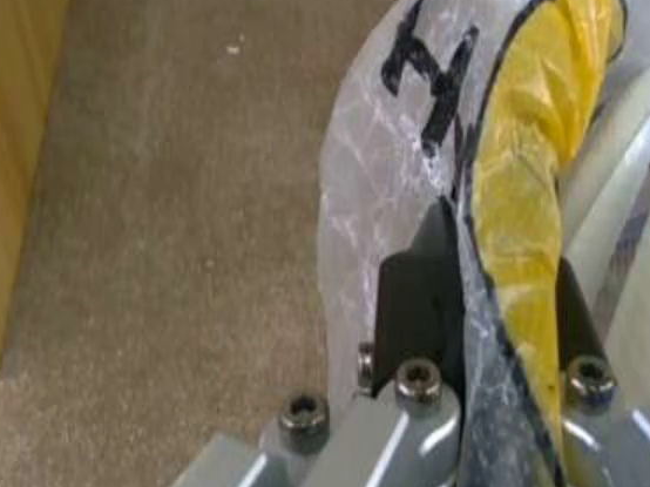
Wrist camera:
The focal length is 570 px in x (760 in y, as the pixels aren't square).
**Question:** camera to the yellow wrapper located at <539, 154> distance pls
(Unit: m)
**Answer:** around 0.112 m

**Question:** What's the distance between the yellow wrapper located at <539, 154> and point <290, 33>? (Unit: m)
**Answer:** around 0.603 m

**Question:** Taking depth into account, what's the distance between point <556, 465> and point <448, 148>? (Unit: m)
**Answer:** around 0.059 m

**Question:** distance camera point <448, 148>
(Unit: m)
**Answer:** around 0.129 m

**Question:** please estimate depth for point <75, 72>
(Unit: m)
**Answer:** around 0.615 m

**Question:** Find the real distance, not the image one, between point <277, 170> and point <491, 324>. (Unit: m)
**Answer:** around 0.488 m

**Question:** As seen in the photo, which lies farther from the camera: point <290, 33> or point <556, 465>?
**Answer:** point <290, 33>

